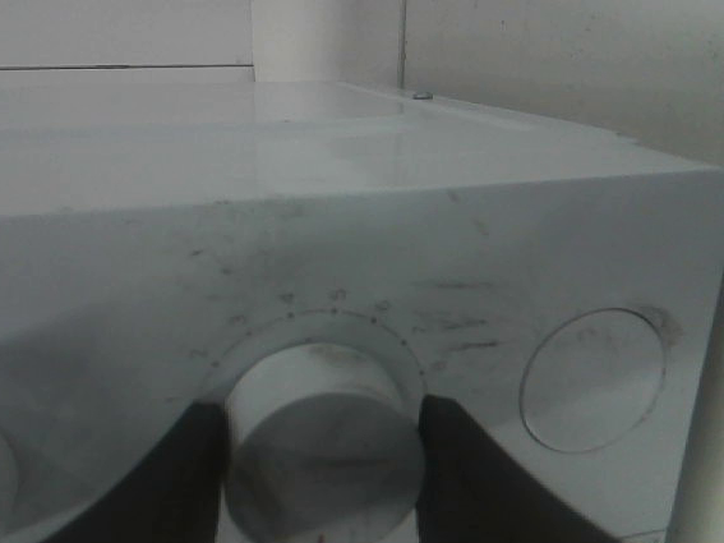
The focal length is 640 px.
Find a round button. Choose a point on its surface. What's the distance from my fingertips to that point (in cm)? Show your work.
Where the fingertips would meet: pixel (316, 447), depth ~ 12.0 cm
Round button: pixel (594, 380), depth ~ 14.0 cm
Ahead = object depth - fingertip depth = 14.0 - 12.0 = 2.0 cm
Right of the fingertips ~ 6.1 cm
Down from the fingertips ~ -1.0 cm
Distance = sqrt(ahead**2 + right**2 + down**2) = sqrt(2.0**2 + 6.1**2 + (-1.0)**2) = 6.5 cm
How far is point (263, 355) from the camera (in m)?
0.120
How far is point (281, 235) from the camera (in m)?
0.114
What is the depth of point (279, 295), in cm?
11.7
